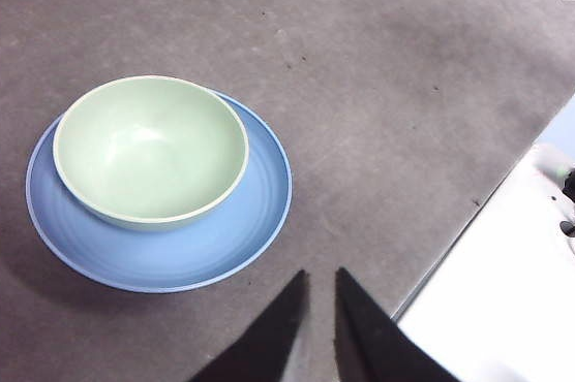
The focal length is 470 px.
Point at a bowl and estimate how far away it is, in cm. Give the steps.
Position in the image: (151, 149)
Edges: (90, 209), (210, 90)
Apparent span = sqrt((210 - 90)^2 + (209 - 90)^2) = 169 px
Physical span: about 13.6 cm
Distance = focal length * physical span / apparent span = 470 * 13.6 / 169 = 37.8 cm
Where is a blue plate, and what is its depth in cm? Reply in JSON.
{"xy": [189, 257], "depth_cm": 36.6}
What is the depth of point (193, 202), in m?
0.39
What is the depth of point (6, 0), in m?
0.47
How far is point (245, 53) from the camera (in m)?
0.52
